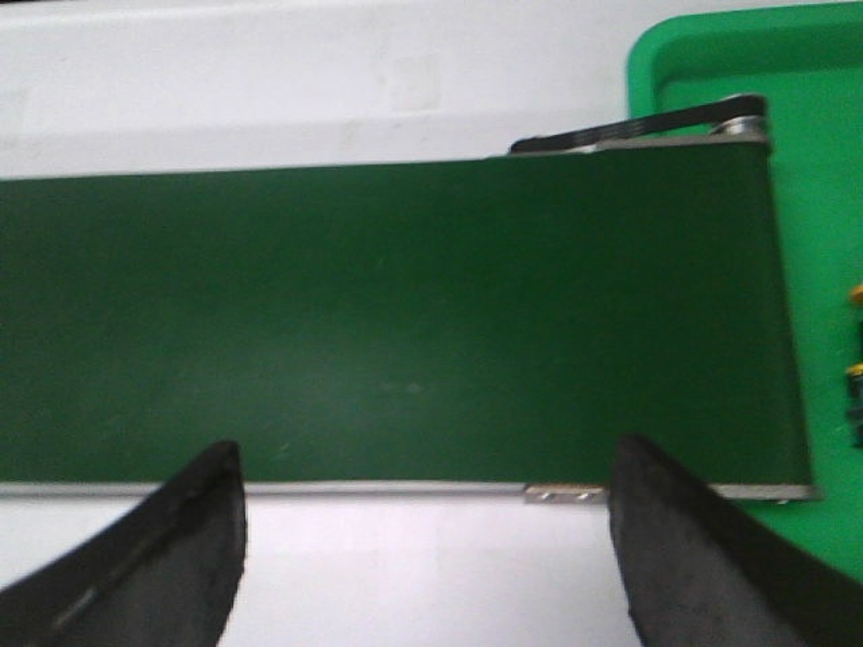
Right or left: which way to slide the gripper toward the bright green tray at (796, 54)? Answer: Right.
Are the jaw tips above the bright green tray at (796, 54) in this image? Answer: No.
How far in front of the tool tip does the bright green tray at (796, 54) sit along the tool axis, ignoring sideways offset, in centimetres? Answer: About 31.1 centimetres.
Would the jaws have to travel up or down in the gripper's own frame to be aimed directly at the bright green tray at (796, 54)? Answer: Up.
